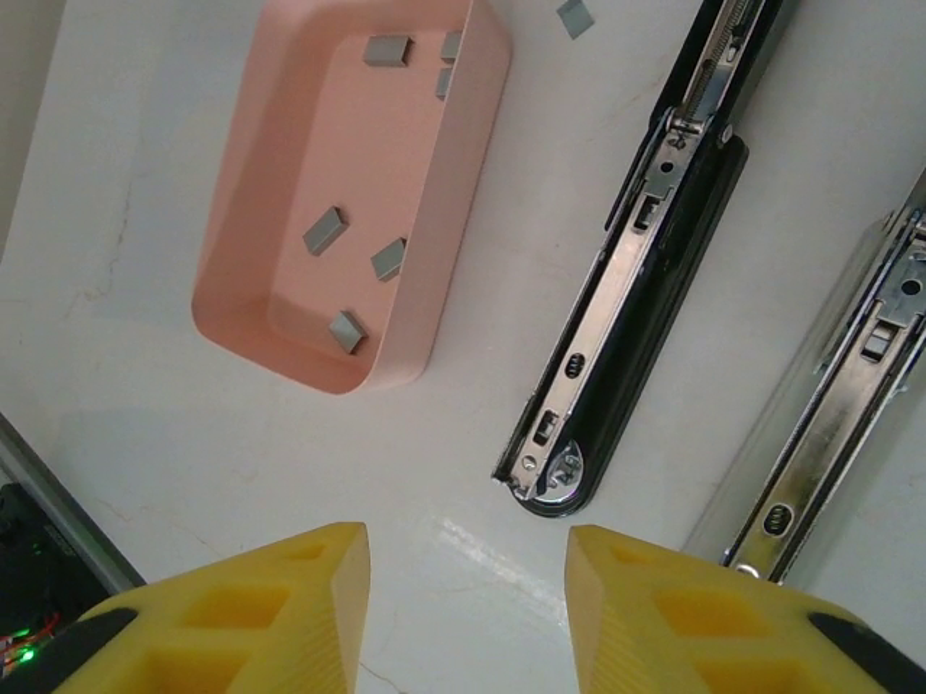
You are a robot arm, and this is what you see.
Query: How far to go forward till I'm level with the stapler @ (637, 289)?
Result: The stapler @ (637, 289): 0.108 m.
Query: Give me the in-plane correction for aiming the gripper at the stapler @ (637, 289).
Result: 0.056 m to the right and 0.005 m up to line up with the stapler @ (637, 289).
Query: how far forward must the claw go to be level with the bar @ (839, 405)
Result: 0.061 m ahead.
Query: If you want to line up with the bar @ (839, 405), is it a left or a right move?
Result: Right, judging by the image.
